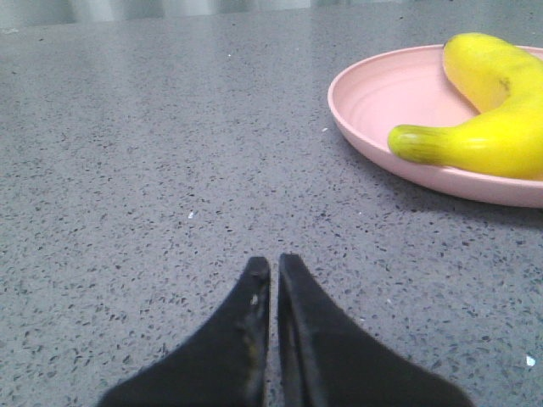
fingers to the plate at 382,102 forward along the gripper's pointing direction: 21.4cm.
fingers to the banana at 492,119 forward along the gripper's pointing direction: 9.4cm.
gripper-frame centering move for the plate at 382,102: Right: 8.5cm; up: 2.2cm.
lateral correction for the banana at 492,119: Right.
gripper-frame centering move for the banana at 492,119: Right: 10.3cm; up: 3.3cm.
